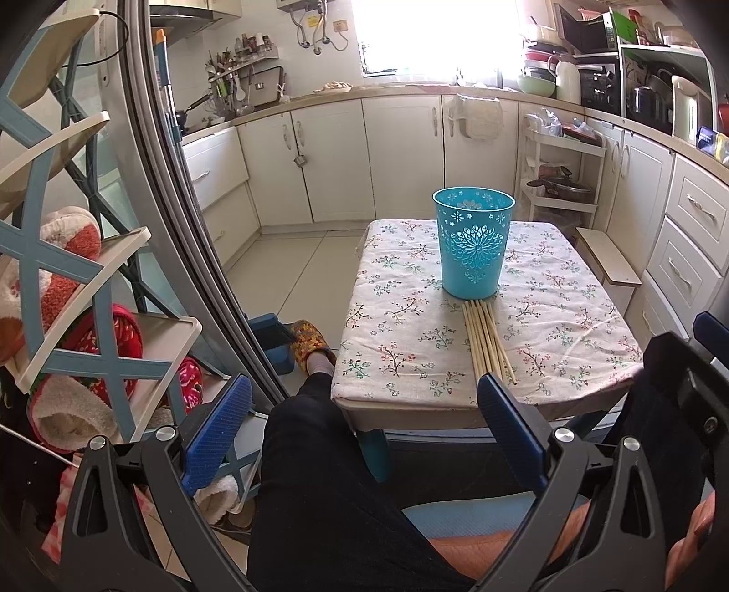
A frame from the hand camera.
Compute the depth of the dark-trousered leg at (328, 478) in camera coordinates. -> around 0.25 meters
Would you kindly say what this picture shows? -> The picture shows a kitchen seen from behind a pair of gripper jaws, with a blue container and some wooden sticks on a cloth-covered table.
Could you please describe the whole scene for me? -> A person in dark trousers sits at a small table covered with a floral cloth, in or beside a kitchen with white cabinets and a bright window. On the table are a blue perforated container and several thin wooden sticks, and dark gripper jaws with blue pads reach in from the bottom of the view. On the left, a shelf rack holds slippers and other footwear.
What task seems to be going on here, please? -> Possibly putting wooden sticks into a container
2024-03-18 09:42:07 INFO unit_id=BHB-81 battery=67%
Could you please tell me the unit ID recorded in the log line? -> The unit ID recorded is BHB-81.
